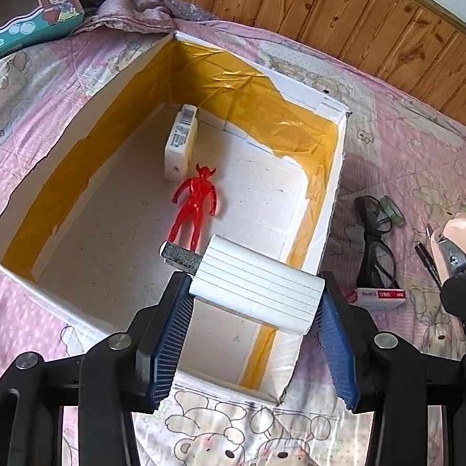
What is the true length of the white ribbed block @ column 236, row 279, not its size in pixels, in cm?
4.1 centimetres
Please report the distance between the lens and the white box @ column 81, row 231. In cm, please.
30.2 centimetres
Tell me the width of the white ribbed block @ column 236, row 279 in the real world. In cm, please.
2.1 centimetres
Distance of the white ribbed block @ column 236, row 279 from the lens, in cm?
10.2 centimetres
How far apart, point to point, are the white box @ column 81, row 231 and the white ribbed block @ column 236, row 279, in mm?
264 millimetres
